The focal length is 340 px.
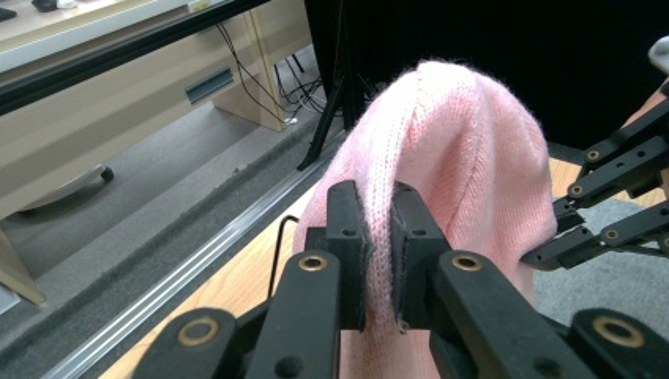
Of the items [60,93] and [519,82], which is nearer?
[60,93]

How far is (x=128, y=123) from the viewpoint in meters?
1.16

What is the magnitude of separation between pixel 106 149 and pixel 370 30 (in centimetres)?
110.2

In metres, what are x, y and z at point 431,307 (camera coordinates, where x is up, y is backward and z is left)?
(-0.027, -0.077, -0.022)

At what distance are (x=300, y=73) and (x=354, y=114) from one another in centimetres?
73.1

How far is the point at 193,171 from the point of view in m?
1.56

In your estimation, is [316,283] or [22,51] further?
[22,51]

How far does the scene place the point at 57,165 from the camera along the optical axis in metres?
1.05

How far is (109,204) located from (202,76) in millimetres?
694

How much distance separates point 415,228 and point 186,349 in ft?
0.17

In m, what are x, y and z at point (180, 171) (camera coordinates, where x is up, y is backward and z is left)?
(0.083, -1.570, 0.710)

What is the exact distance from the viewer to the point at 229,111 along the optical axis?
190.5cm

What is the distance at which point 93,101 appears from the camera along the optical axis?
1.06 meters

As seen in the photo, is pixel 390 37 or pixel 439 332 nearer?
pixel 439 332

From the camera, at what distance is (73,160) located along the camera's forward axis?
1074 millimetres

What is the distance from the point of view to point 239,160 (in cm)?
157.8

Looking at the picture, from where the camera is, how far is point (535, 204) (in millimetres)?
178
